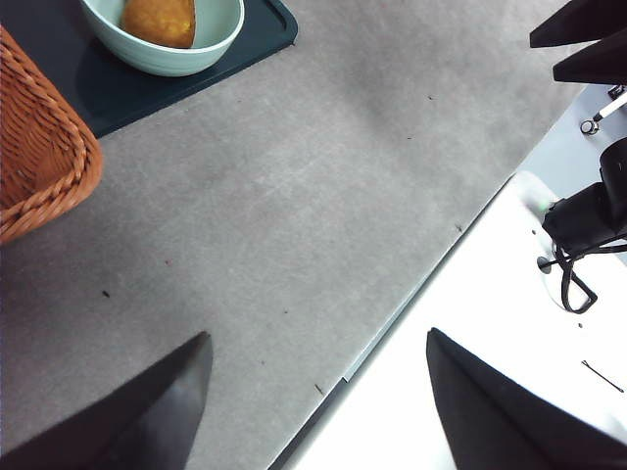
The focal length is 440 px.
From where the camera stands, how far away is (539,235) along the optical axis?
1.599ft

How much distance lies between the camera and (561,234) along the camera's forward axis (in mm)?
477

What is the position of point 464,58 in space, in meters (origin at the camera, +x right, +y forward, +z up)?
(0.181, 0.564, 0.224)

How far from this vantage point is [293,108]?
414 mm

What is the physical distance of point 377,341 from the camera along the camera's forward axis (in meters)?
0.36

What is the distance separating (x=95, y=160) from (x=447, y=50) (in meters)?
0.45

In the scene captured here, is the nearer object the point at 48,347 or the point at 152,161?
the point at 48,347

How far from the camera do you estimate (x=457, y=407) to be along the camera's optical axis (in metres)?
0.10

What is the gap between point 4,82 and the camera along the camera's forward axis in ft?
0.86

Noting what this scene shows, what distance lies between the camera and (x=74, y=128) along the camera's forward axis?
0.25 meters

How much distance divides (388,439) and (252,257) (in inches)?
6.63

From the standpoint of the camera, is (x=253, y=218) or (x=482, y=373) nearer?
(x=482, y=373)

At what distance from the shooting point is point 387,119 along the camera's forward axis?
0.46m

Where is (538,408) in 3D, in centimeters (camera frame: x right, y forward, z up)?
(3.9, 8.0, -3.1)

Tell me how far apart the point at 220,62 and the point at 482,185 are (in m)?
0.29

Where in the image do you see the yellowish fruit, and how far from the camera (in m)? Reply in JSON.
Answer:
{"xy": [159, 20], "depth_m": 0.332}

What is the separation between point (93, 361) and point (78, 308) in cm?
3.4

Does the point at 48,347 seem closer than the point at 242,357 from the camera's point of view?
Yes

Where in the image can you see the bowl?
[201, 47]
